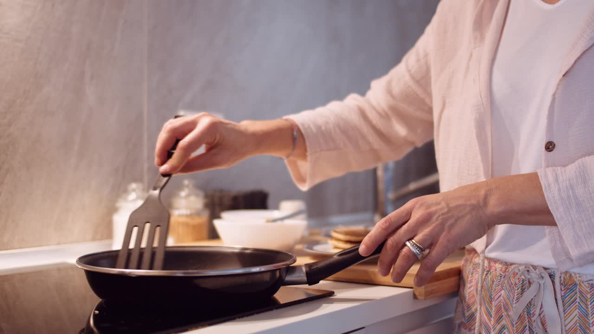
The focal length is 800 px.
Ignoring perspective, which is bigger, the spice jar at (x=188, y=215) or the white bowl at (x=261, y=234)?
white bowl
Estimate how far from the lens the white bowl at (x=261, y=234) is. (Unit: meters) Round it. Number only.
1.4
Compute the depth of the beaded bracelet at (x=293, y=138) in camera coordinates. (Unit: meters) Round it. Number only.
1.4
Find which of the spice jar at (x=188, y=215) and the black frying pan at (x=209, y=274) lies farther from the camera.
spice jar
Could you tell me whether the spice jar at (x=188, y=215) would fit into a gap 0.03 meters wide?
No
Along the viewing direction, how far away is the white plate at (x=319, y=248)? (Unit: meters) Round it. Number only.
1.4
